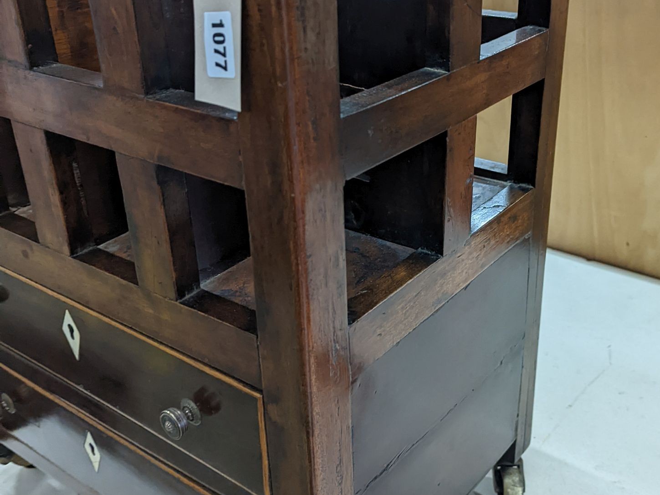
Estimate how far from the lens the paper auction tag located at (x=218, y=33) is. 24.7 in
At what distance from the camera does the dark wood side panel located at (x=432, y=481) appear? 36.2 in
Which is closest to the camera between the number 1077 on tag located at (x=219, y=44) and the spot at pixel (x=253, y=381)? the number 1077 on tag located at (x=219, y=44)
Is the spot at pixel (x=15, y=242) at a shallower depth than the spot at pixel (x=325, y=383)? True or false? false
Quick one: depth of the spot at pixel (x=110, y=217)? 34.1 in
